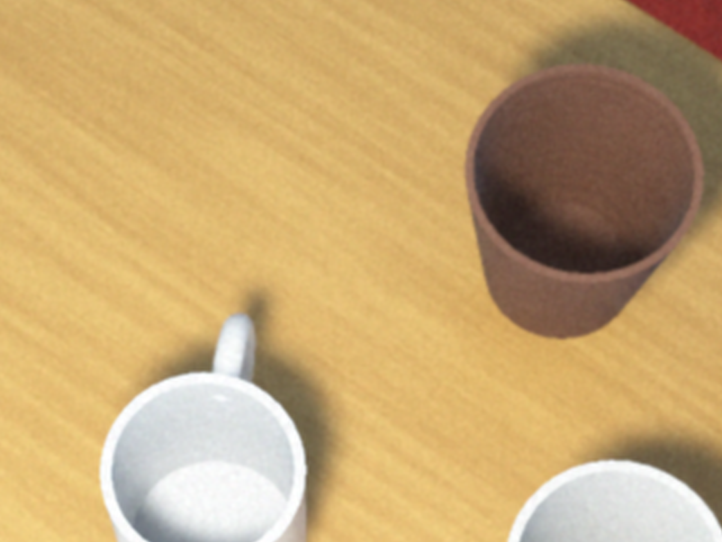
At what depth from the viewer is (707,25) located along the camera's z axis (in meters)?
1.724

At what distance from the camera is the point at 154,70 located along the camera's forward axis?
100.4cm

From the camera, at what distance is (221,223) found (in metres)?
0.980

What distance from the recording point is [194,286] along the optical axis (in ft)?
3.184

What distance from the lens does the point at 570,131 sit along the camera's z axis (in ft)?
3.071
